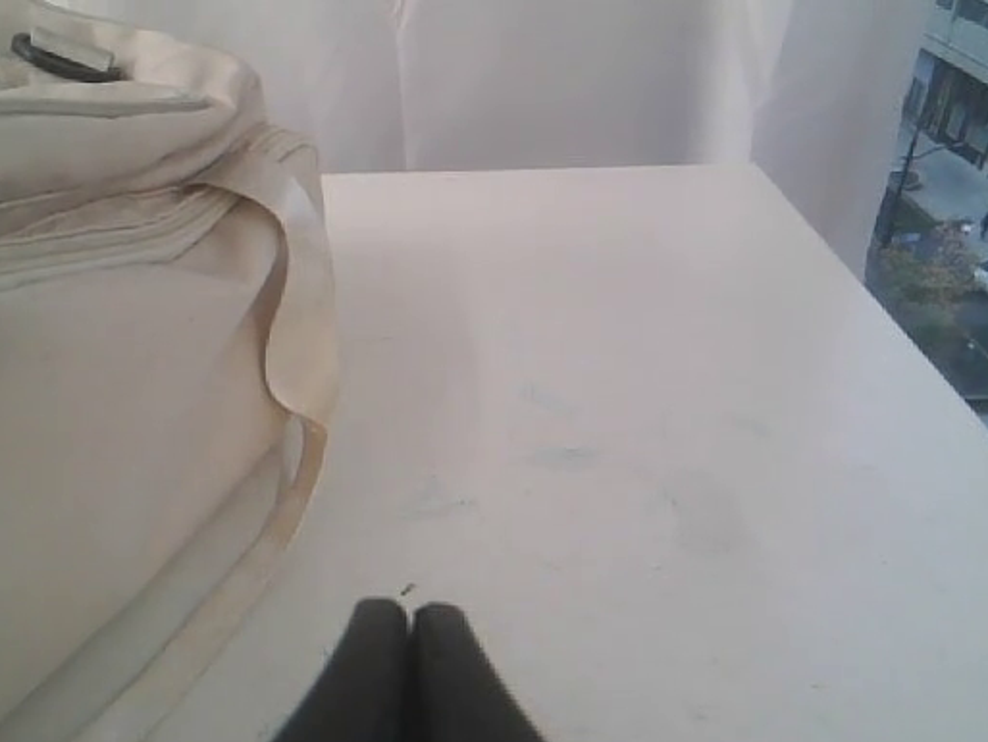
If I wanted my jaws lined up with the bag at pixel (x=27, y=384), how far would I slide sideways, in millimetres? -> left 96 millimetres
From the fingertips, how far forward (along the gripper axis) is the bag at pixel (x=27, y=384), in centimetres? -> 13.4 centimetres
